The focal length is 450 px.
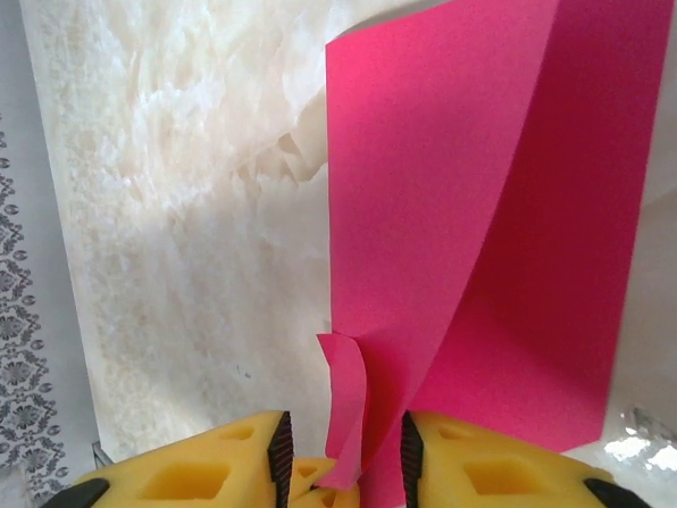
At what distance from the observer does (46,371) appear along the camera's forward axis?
23.41 inches

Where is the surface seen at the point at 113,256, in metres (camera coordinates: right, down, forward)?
(-0.198, 0.002, 0.394)

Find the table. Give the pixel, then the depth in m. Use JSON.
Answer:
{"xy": [175, 213], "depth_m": 0.272}

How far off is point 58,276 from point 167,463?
64.1 cm

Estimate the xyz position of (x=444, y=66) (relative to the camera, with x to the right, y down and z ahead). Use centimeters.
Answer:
(2.8, -4.9, 11.7)

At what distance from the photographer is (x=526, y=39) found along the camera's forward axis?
0.099 metres

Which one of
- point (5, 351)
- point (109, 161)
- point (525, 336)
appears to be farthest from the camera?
point (5, 351)

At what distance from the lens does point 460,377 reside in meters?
0.122

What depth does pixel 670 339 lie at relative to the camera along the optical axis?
0.087 m

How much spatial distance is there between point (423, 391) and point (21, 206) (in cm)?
64.1

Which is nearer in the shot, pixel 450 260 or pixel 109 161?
pixel 450 260

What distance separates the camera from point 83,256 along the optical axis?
48.5cm

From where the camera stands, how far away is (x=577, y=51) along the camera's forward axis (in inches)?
3.60

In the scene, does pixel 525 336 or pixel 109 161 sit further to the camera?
pixel 109 161

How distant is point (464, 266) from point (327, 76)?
8.1 cm

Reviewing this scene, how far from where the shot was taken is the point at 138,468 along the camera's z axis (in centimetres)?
6.7

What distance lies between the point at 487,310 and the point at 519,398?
23 millimetres

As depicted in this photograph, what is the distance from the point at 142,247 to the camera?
1.075 feet
